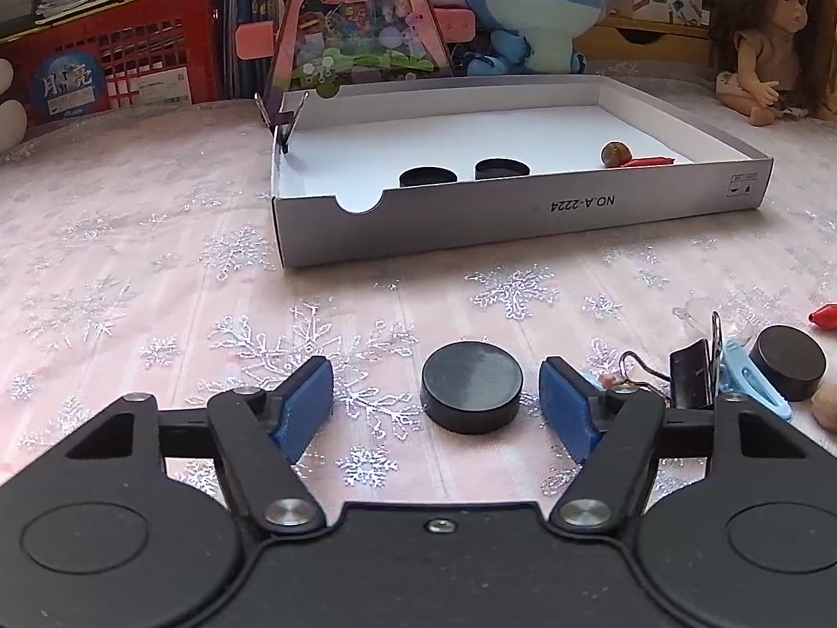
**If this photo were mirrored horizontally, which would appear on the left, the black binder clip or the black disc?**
the black binder clip

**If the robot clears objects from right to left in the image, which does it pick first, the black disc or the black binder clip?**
the black binder clip

